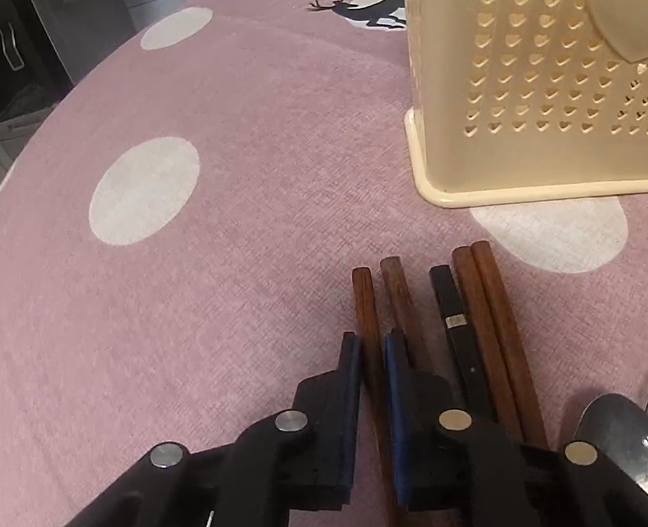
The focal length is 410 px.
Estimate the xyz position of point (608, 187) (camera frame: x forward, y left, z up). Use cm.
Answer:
(13.7, -11.8, 3.1)

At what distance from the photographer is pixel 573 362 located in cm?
11.3

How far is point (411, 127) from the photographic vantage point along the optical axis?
17.3 centimetres

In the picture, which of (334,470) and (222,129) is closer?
(334,470)

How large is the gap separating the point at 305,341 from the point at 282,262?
0.033m

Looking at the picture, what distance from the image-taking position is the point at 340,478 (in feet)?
0.220

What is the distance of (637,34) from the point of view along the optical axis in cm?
7.5

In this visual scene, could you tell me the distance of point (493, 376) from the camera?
11.3cm

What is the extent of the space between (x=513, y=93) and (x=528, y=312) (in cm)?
7.3

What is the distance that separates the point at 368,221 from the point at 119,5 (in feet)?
2.903

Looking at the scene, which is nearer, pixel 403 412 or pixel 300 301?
pixel 403 412

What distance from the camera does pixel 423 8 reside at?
0.089 m

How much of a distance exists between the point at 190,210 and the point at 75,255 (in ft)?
0.225

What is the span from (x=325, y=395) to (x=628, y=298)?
0.378 feet

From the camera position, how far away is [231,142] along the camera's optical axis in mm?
194

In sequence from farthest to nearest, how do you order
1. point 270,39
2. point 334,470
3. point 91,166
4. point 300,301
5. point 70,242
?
point 270,39
point 91,166
point 70,242
point 300,301
point 334,470

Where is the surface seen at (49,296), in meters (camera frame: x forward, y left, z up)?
(0.168, 0.138, -0.018)

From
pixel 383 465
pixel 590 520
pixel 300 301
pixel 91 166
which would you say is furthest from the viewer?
pixel 91 166

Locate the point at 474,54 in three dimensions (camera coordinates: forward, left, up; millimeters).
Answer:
(94, -40, 57)

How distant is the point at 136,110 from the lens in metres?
0.231

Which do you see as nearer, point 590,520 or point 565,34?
point 590,520

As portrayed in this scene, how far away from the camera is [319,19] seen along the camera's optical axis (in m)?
0.249
